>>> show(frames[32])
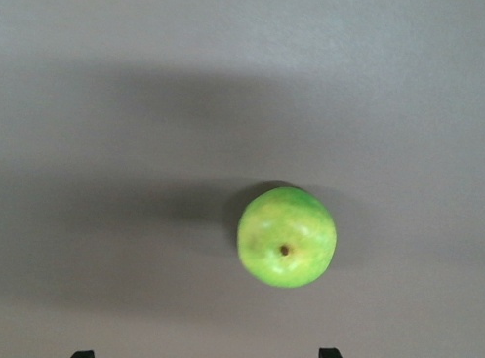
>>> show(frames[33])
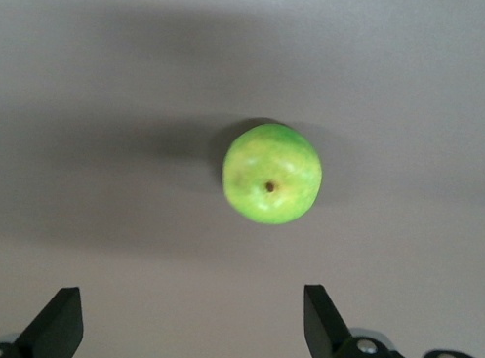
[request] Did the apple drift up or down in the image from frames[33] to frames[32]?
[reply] Down
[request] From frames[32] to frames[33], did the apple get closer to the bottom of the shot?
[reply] No
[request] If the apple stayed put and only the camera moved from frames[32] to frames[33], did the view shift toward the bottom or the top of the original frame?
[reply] The bottom
